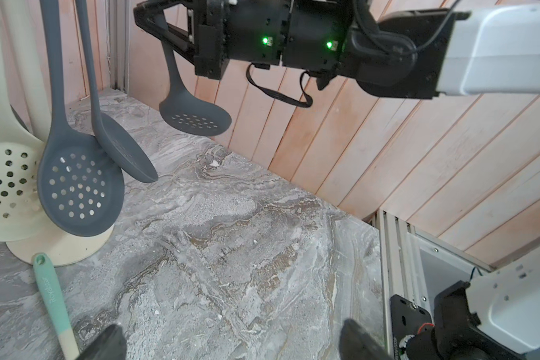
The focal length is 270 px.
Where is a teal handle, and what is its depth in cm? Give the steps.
Location: (47, 283)
Edges: (39, 253), (62, 331)
Span in the image = sqrt((62 - 39)^2 + (331 - 253)^2) = 81 px
Actual span: about 10.2 cm
Distance from the camera = focal length * actual span / span in the image = 270 * 10.2 / 81 = 34.0 cm
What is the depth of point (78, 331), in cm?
31.3
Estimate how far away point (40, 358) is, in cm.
28.6
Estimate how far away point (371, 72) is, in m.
0.235
